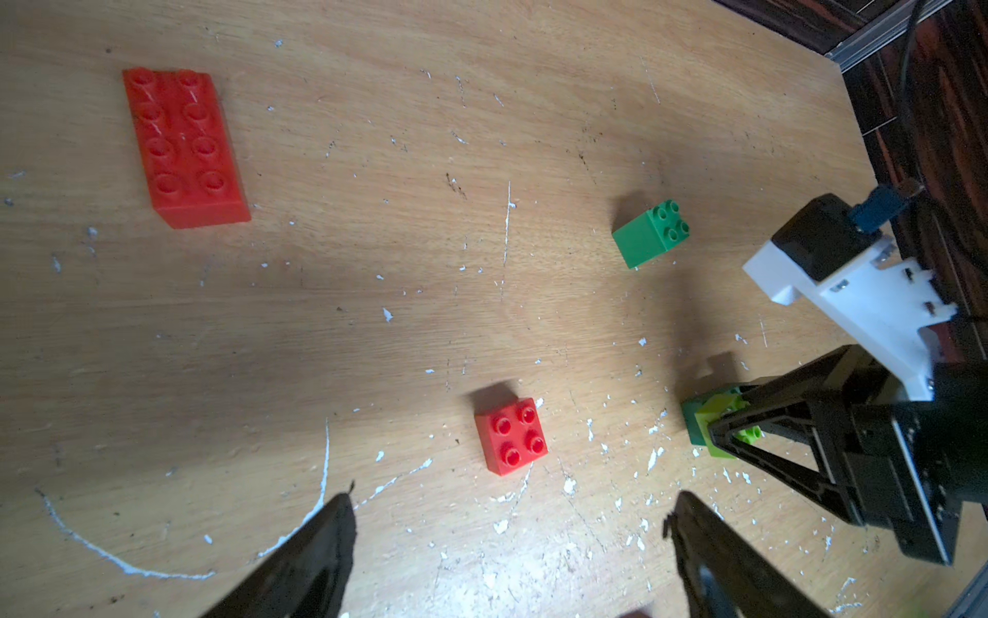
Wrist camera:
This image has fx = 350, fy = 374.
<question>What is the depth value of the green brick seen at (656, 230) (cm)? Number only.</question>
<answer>25.3</answer>
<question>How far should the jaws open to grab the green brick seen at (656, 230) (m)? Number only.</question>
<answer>0.031</answer>
